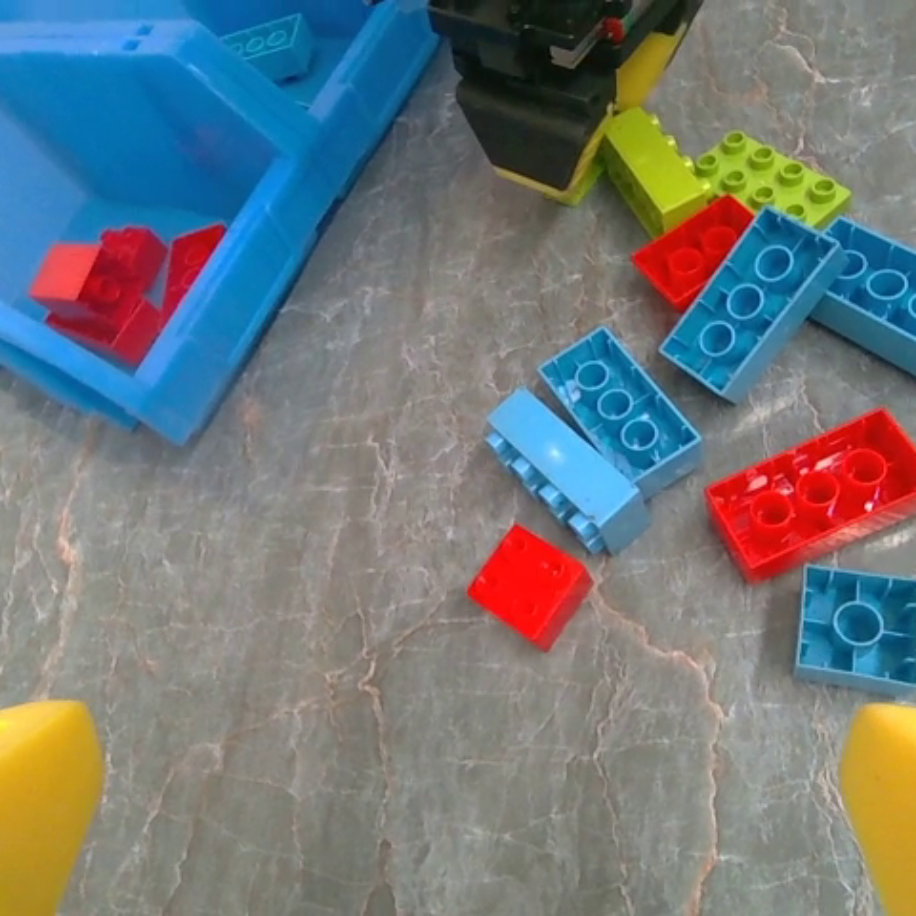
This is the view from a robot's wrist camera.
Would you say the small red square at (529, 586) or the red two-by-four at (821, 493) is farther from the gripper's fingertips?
the red two-by-four
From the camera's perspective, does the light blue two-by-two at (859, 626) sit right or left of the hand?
right
